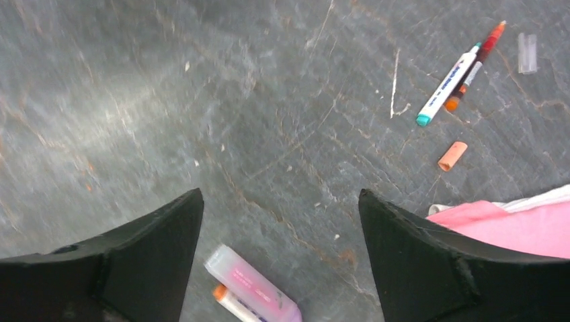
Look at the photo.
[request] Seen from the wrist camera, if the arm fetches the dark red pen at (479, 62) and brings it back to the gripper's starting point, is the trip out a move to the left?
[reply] no
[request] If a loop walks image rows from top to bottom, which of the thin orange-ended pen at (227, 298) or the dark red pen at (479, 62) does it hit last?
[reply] the thin orange-ended pen
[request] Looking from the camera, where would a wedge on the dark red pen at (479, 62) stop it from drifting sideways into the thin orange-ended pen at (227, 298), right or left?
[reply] left
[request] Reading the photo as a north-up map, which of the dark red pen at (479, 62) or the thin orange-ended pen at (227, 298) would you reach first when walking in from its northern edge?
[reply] the dark red pen
